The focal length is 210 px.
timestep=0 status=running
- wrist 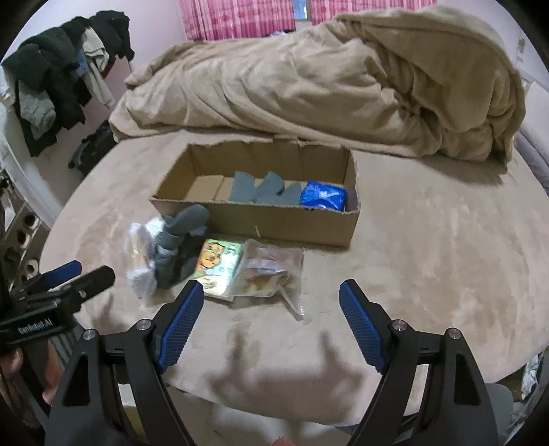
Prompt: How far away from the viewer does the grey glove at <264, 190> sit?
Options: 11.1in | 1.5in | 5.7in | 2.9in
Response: 11.1in

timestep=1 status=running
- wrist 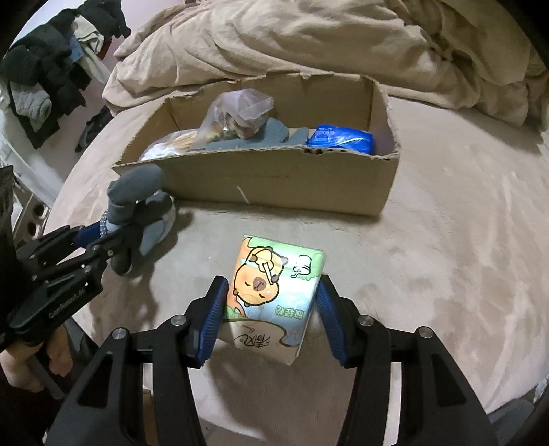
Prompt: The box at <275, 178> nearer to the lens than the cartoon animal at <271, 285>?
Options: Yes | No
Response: No

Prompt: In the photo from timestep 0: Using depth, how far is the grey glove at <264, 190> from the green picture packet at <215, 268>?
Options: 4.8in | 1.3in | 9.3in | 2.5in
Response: 4.8in

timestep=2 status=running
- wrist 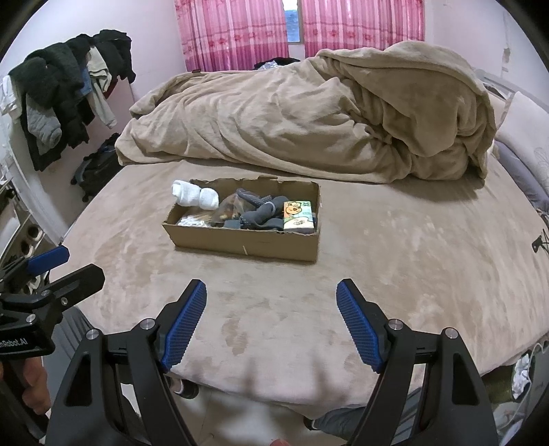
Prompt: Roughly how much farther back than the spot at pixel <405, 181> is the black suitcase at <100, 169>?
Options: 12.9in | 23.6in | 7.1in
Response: 23.6in

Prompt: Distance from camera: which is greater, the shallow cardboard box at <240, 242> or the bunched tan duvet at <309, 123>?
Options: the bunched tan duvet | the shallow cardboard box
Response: the bunched tan duvet

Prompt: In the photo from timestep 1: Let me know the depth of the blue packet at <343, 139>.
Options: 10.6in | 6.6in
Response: 6.6in

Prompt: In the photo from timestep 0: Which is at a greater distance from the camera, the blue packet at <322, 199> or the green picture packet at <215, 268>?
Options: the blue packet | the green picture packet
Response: the blue packet

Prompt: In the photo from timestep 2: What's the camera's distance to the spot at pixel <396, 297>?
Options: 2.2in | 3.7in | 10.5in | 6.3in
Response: 10.5in

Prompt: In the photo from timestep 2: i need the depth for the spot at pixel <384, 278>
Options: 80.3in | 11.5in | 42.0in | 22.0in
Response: 11.5in

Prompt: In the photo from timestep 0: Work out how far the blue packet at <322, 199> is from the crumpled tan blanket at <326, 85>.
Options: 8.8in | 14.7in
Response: 8.8in

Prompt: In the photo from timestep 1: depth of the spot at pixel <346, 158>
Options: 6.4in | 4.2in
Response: 4.2in

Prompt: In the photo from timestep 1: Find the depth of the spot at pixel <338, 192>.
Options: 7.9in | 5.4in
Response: 5.4in

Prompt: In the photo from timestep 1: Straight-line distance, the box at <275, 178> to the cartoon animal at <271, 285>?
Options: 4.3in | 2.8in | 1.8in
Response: 2.8in

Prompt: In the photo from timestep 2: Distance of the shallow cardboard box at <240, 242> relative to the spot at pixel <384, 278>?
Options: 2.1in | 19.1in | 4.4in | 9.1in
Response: 9.1in

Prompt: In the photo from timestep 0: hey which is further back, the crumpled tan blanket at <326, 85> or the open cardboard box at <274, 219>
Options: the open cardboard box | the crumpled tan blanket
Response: the crumpled tan blanket

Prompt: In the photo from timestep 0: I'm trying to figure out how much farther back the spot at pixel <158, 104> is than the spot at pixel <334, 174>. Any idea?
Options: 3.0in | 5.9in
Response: 5.9in

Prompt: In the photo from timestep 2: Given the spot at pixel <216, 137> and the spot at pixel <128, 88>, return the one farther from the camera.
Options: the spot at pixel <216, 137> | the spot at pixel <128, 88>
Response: the spot at pixel <128, 88>

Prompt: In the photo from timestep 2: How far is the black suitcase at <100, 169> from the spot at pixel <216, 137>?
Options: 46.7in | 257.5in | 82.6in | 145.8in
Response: 46.7in

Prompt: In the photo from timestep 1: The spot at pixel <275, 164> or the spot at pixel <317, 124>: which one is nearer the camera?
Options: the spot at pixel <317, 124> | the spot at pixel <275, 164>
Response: the spot at pixel <275, 164>

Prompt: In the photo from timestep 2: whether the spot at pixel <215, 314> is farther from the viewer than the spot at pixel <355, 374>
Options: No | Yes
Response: Yes

